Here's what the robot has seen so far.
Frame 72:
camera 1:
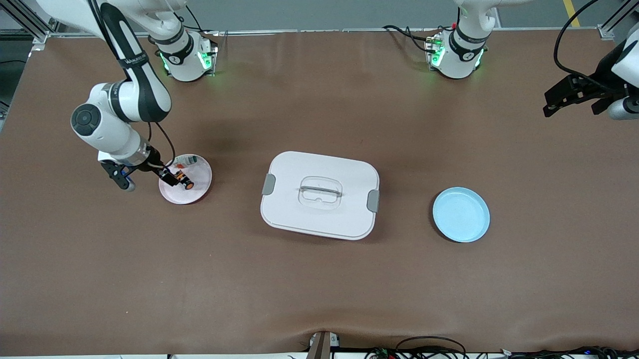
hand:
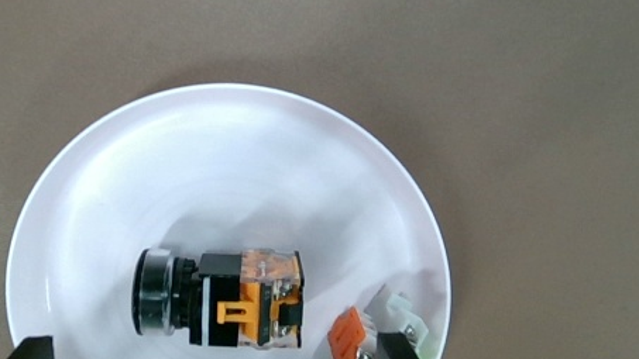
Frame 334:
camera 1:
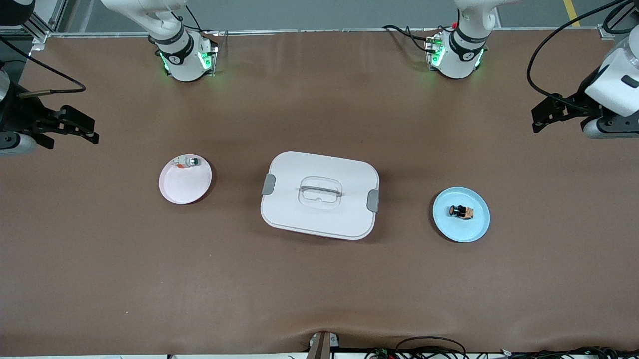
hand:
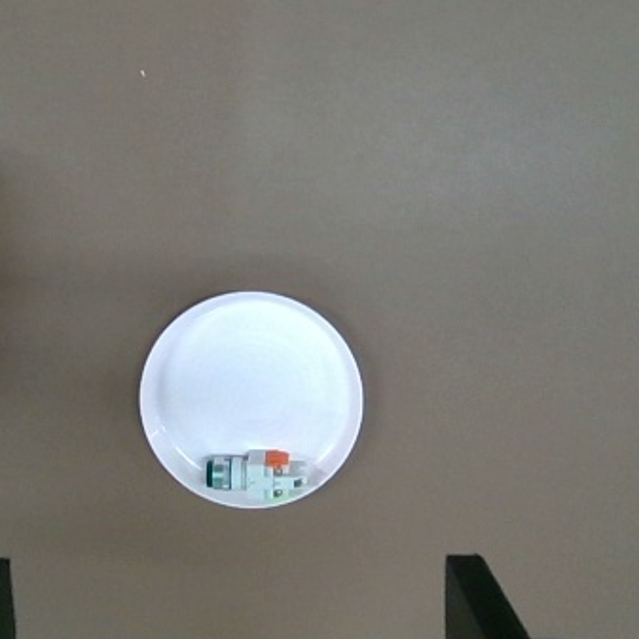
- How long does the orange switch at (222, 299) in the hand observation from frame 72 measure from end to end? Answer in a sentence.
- Along its longest axis, the orange switch at (222, 299) in the hand observation from frame 72 measures 6.6 cm.
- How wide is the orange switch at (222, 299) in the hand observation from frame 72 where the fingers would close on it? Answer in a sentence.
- From the image, the width of the orange switch at (222, 299) in the hand observation from frame 72 is estimated at 3.6 cm.
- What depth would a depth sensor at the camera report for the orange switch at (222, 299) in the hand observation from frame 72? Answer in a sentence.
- The orange switch at (222, 299) in the hand observation from frame 72 is at a depth of 20.9 cm.
